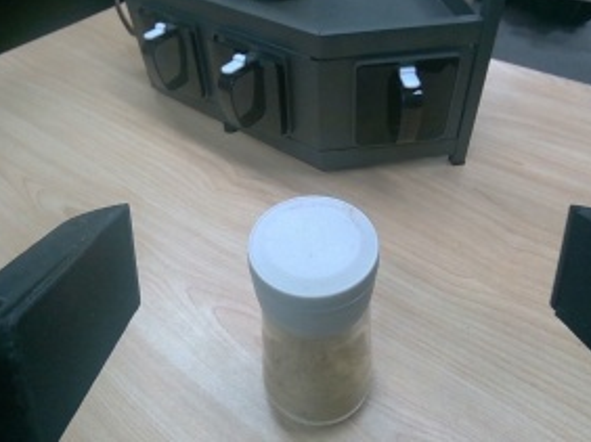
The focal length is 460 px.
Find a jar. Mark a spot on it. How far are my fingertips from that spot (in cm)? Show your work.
Where the fingertips would meet: pixel (339, 218), depth ≈ 11.2 cm
Jar: pixel (315, 237), depth ≈ 24.5 cm
Forward = object depth - fingertip depth = 24.5 - 11.2 = 13.3 cm
Right of the fingertips ≈ -0.2 cm
Down from the fingertips ≈ 1.8 cm
Distance = √(forward² + right² + down²) = √(13.3² + (-0.2)² + 1.8²) = 13.4 cm
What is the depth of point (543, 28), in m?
2.102
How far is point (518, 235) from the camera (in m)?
0.412
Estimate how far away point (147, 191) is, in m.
0.483
